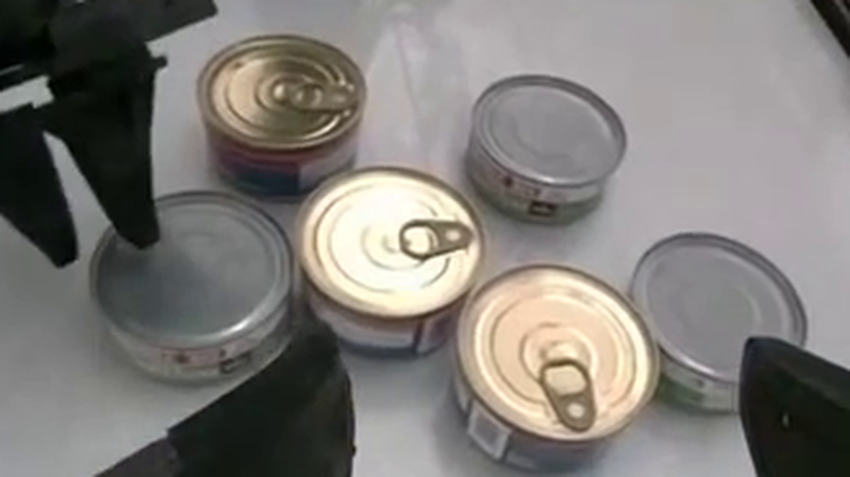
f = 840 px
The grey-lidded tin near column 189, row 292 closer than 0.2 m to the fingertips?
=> No
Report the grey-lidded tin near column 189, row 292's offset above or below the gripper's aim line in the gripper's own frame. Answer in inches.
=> Down: 3.7 in
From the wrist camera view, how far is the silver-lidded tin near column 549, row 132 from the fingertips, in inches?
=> Around 13.7 in
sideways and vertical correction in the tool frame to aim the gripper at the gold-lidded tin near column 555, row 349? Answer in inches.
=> Right: 0.9 in, then down: 4.6 in
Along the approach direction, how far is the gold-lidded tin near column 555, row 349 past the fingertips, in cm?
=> Around 21.5 cm
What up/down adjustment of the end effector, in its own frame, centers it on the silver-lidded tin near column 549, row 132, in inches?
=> Down: 2.2 in
